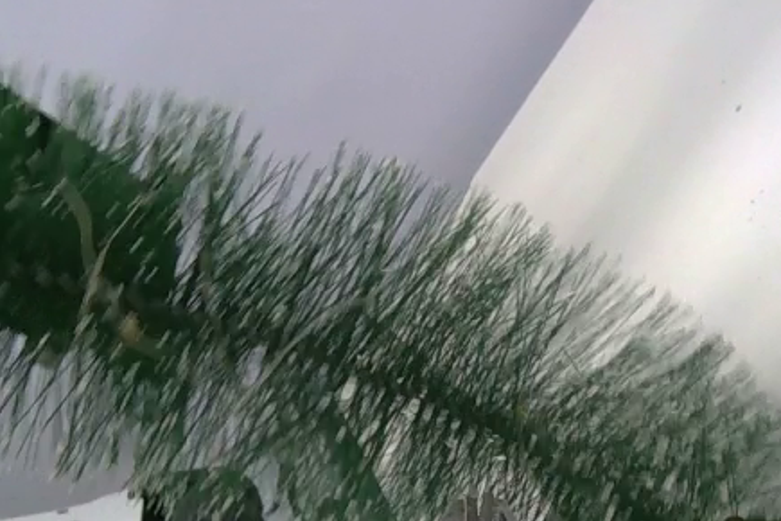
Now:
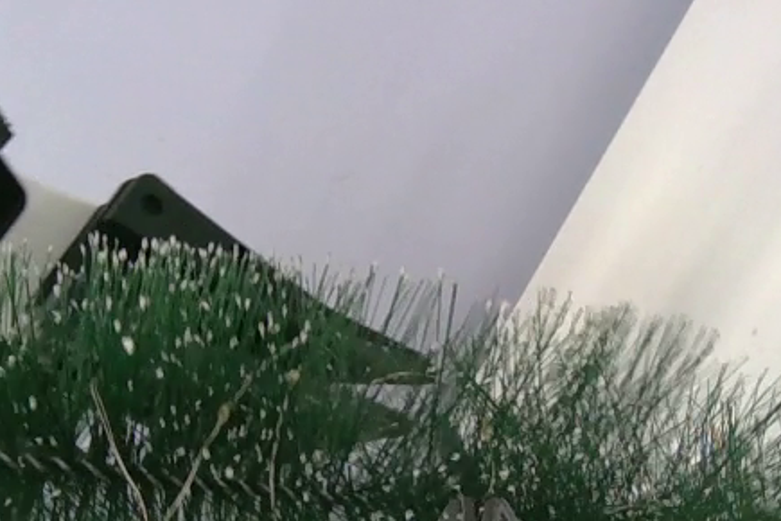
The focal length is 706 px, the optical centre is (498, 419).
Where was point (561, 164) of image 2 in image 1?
[454, 153]
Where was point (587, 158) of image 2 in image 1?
[480, 151]
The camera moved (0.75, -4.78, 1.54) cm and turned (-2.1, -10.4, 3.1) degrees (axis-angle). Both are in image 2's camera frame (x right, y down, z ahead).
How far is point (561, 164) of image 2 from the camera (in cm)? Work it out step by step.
In image 1: (454, 153)
Lens distortion: small
Without the rotation = (454, 153) rotated by (2.1, 10.4, -3.1) degrees = (567, 121)
Shift in y = 121 − 164 = -43 px
Pixels from centre = 121 − 419 = -298 px
Depth = (focal length × move down − pixels from centre × move ahead) / shift = (706 × (-4.78) − (-298) × 1.54) / (-43) = (-3374.68 − (-458.92)) / (-43) = -2915.76 / (-43) = 67.8 cm
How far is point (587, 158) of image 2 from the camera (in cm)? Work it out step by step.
In image 1: (480, 151)
Lens distortion: small
Without the rotation = (480, 151) rotated by (2.1, 10.4, -3.1) degrees = (594, 116)
Shift in y = 116 − 158 = -42 px
Pixels from centre = 116 − 419 = -303 px
Depth = (focal length × move down − pixels from centre × move ahead) / shift = (706 × (-4.78) − (-303) × 1.54) / (-42) = (-3374.68 − (-466.62)) / (-42) = -2908.06 / (-42) = 69.2 cm
